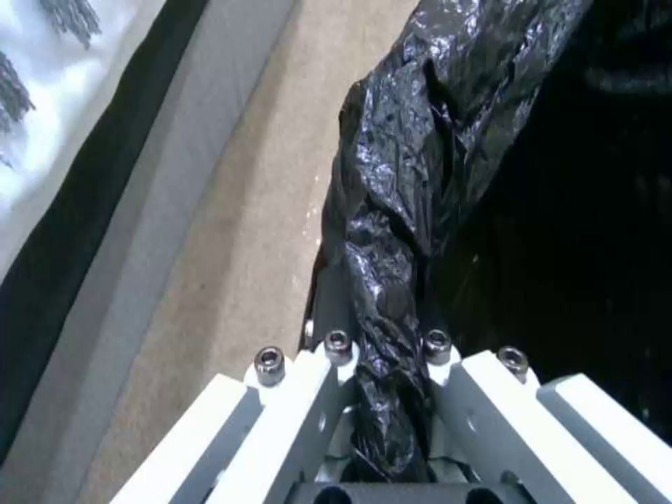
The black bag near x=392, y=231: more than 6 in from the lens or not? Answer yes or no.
no
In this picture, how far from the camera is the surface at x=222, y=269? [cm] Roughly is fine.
roughly 53 cm
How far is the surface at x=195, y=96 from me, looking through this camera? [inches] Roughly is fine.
roughly 20 in
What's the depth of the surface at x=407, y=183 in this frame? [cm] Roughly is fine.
roughly 11 cm
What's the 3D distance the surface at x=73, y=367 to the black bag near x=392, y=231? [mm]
roughly 448 mm
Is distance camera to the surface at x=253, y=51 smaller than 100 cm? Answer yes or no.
yes
